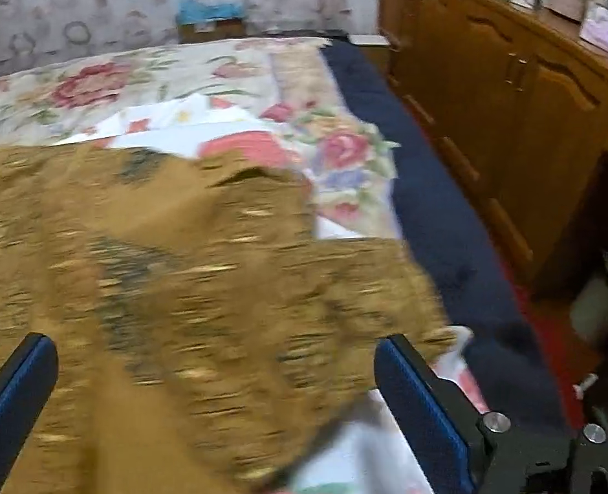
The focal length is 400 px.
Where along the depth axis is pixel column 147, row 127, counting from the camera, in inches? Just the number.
26.6
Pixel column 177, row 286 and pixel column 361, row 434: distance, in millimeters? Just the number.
108
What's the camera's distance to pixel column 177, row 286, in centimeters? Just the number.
18.4
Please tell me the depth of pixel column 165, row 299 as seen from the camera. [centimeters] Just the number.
17.9
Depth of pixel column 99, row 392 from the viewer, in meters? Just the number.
0.148
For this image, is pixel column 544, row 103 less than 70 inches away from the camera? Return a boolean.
true
